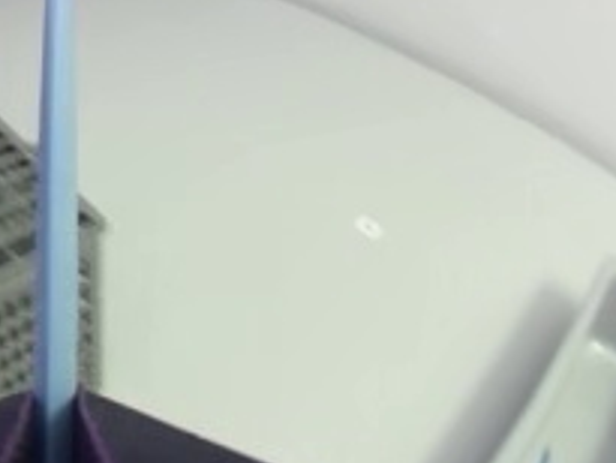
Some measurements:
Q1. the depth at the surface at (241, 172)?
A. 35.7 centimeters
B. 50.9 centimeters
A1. B

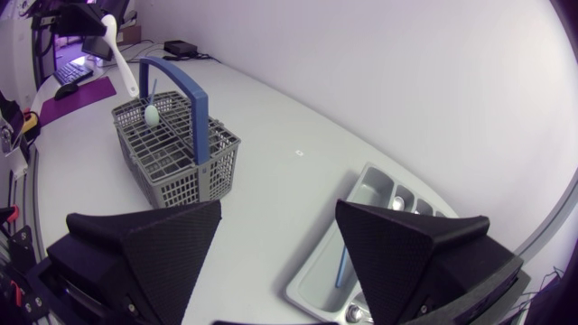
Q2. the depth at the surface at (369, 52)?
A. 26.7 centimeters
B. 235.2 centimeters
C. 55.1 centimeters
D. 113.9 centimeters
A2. C

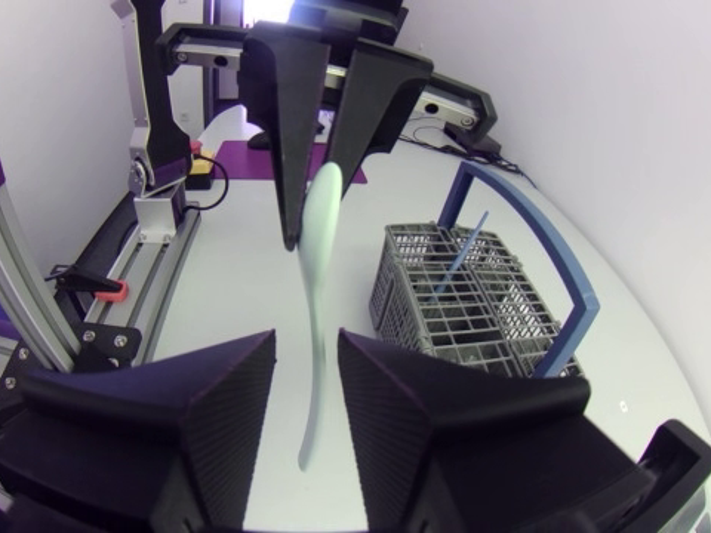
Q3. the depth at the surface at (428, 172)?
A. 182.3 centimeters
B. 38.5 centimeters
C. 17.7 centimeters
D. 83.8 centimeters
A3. D

